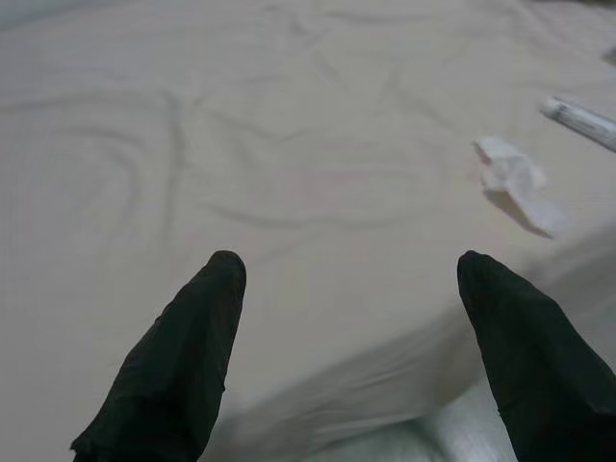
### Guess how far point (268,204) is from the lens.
The depth is 46.7 cm.

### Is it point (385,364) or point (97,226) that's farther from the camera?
That's point (97,226).

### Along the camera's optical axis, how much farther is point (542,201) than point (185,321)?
Just about 35.0 cm.

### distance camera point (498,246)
About 40.4 cm from the camera.

